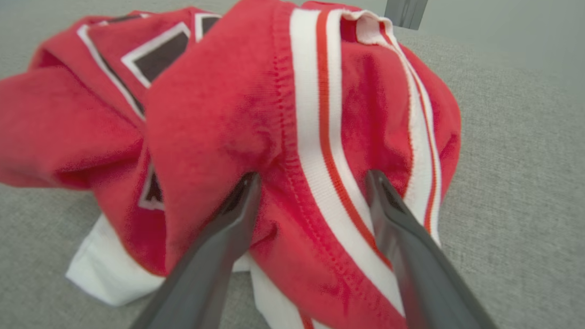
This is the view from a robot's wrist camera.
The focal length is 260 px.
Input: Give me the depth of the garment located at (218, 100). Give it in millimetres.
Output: 78 millimeters.
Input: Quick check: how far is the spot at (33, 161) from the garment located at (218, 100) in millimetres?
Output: 57 millimeters.
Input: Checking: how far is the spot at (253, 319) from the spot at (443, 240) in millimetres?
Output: 90 millimeters.
